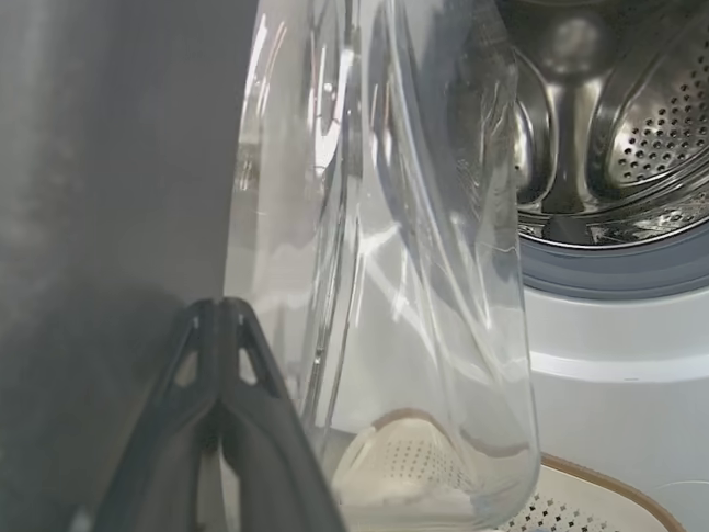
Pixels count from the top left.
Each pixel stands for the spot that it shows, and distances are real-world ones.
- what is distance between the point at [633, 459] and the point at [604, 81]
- ~430 millimeters.
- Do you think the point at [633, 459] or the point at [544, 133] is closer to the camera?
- The point at [633, 459].
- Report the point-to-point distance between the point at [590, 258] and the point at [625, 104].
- ~312 millimeters.
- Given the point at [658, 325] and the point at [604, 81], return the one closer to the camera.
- The point at [658, 325].
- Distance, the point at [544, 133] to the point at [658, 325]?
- ~329 millimeters.
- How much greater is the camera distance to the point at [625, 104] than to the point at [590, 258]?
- ~211 millimeters.
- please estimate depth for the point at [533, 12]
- ~693 millimeters.
